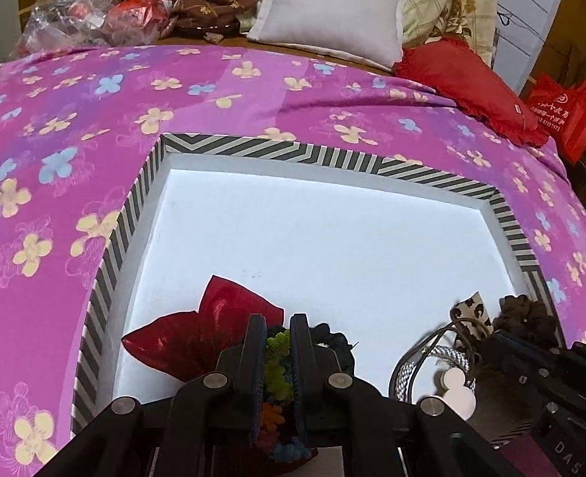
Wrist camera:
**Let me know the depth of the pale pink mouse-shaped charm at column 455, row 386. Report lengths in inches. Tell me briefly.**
Roughly 5.7 in from the viewpoint.

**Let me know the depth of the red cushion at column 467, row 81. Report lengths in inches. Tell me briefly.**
Roughly 20.6 in from the viewpoint.

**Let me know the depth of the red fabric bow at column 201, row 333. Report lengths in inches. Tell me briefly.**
Roughly 5.2 in from the viewpoint.

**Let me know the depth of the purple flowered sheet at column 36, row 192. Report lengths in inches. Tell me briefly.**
Roughly 7.4 in from the viewpoint.

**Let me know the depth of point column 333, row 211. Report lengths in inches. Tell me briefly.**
Roughly 9.2 in from the viewpoint.

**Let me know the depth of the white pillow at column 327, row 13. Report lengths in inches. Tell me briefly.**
Roughly 23.3 in from the viewpoint.

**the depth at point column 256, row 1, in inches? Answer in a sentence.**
The camera is 23.3 in from point column 256, row 1.

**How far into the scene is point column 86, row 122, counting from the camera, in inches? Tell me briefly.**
About 10.3 in.

